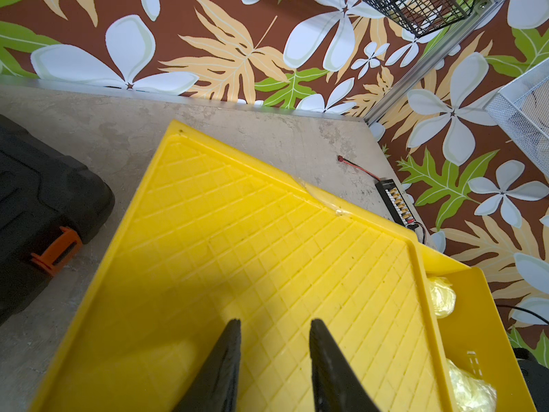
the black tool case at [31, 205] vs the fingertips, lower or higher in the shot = Higher.
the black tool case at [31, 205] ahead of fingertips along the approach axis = 11.2 cm.
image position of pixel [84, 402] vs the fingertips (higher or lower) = Lower.
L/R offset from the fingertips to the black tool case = Left: 21.0 cm.
